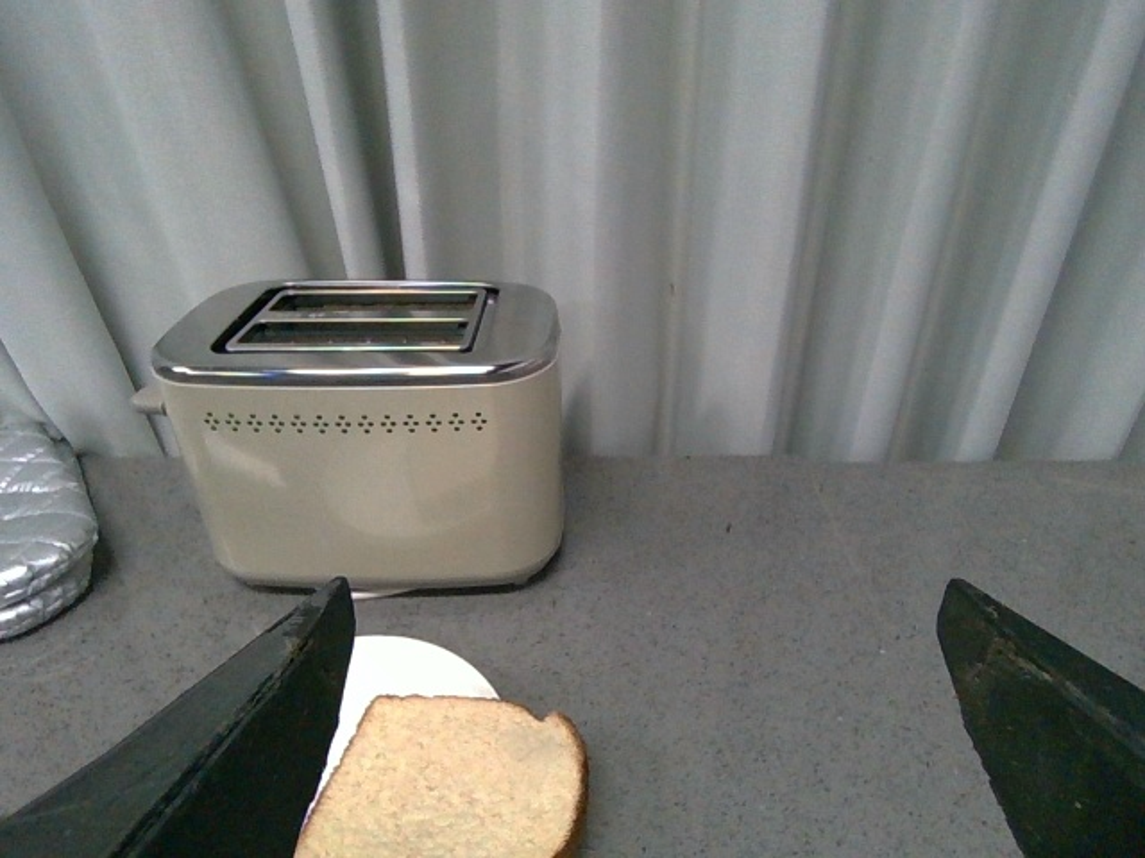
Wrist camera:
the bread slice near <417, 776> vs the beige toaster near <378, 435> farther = The beige toaster.
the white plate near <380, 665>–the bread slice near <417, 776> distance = 9.5 cm.
